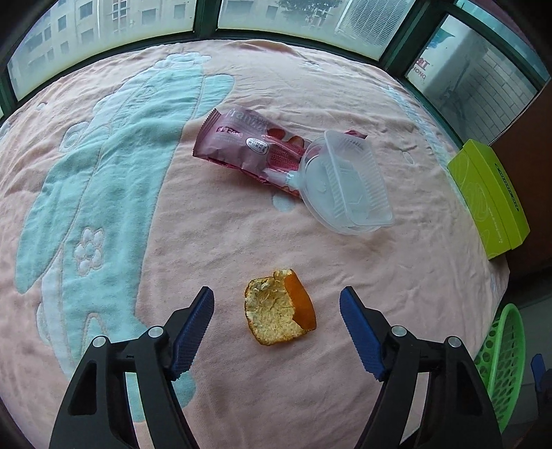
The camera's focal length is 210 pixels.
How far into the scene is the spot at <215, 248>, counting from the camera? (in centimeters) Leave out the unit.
14.7

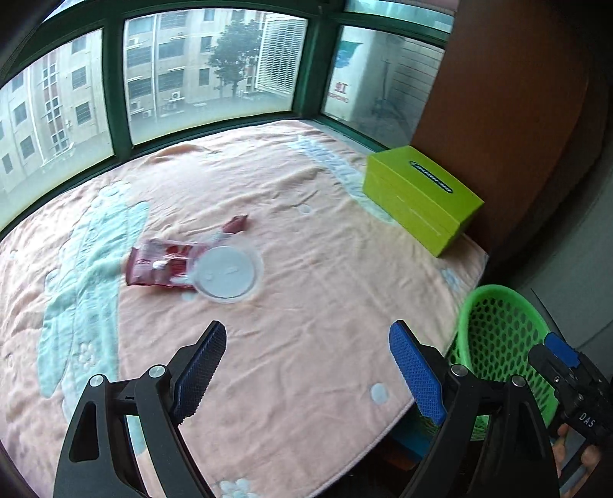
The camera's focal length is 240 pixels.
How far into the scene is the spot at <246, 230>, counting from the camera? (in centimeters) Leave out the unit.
34.6

